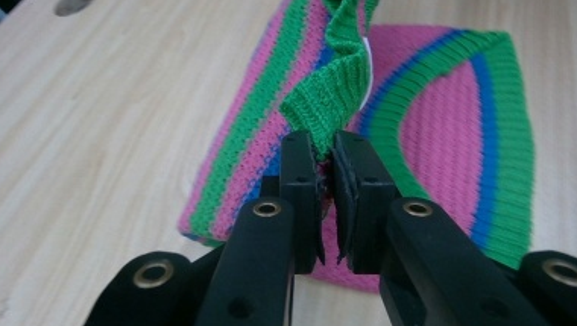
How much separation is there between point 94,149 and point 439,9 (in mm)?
260

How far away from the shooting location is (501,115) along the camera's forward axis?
0.560 ft

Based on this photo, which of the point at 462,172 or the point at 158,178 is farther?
the point at 158,178

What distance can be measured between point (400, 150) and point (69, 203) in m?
0.206

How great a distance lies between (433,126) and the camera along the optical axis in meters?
0.176

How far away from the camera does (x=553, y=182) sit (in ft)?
0.491

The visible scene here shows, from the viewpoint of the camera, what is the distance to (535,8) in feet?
0.687

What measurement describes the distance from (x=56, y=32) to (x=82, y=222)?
0.759 feet

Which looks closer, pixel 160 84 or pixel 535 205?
pixel 535 205

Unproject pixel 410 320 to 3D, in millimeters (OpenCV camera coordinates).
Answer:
(26, 33, 68)

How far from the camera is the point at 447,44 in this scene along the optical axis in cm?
20.1

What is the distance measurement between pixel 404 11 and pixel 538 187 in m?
0.149

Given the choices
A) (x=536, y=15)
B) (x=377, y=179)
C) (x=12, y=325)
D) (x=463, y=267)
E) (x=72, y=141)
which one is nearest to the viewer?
(x=463, y=267)

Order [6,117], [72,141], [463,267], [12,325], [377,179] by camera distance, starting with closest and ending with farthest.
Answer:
[463,267], [377,179], [12,325], [72,141], [6,117]

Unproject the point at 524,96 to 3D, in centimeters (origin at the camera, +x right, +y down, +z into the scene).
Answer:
(12.8, -3.6, 17.4)

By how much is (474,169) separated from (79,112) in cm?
27.4

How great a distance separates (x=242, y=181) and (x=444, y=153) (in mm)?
103

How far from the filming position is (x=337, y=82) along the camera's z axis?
0.112 metres

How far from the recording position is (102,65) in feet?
0.926

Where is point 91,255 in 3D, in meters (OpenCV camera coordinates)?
(-0.112, 0.053, 0.189)

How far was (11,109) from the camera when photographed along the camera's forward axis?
28.0 centimetres

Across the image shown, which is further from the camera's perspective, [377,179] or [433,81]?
[433,81]

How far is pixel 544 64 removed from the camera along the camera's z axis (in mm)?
184
